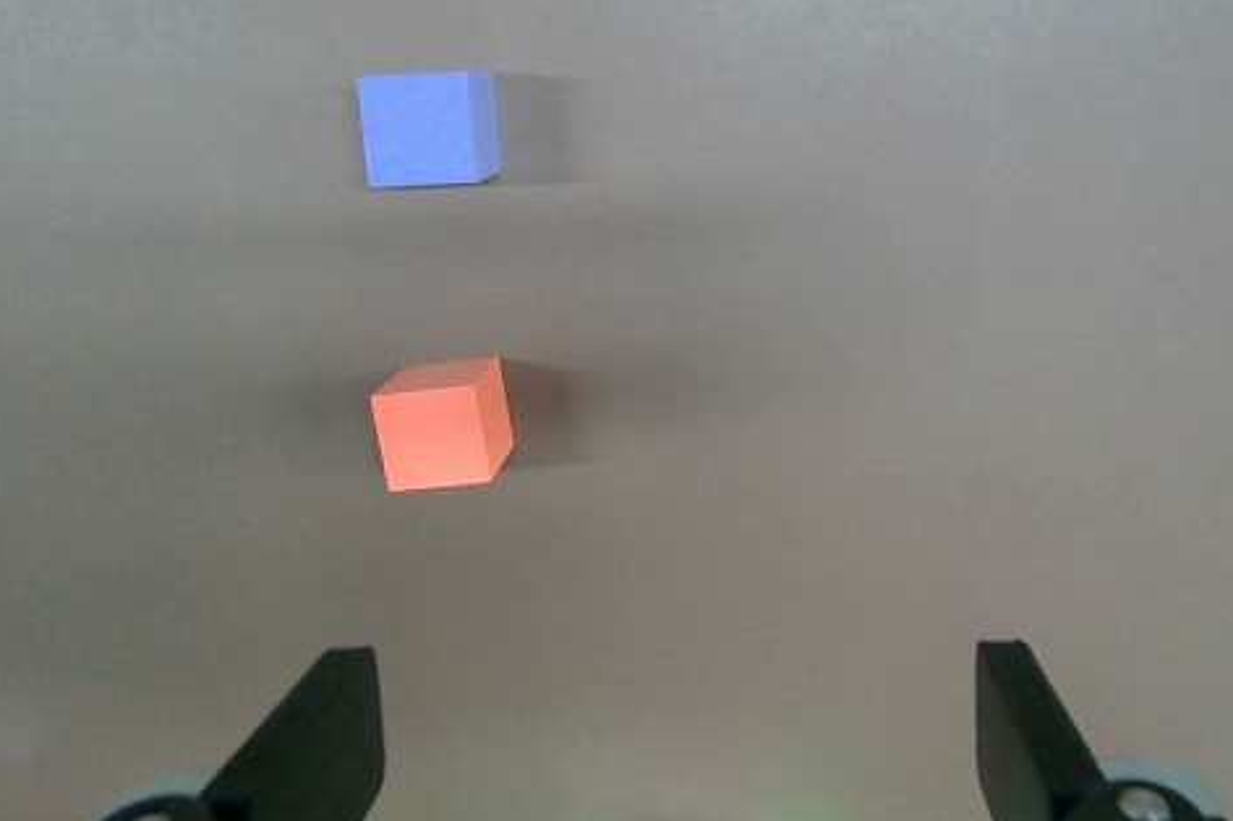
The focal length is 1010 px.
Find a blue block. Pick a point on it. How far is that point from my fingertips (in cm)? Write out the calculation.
Where the fingertips would meet: at (679, 660), depth ≈ 16.4 cm
Blue block: at (429, 124), depth ≈ 54.6 cm
Forward = object depth - fingertip depth = 54.6 - 16.4 = 38.2 cm
Right of the fingertips ≈ -16.0 cm
Down from the fingertips ≈ -15.0 cm
Distance = √(forward² + right² + down²) = √(38.2² + (-16.0)² + (-15.0)²) = 44.0 cm
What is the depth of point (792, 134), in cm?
61.0
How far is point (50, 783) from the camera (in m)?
0.725
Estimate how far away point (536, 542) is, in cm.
67.5
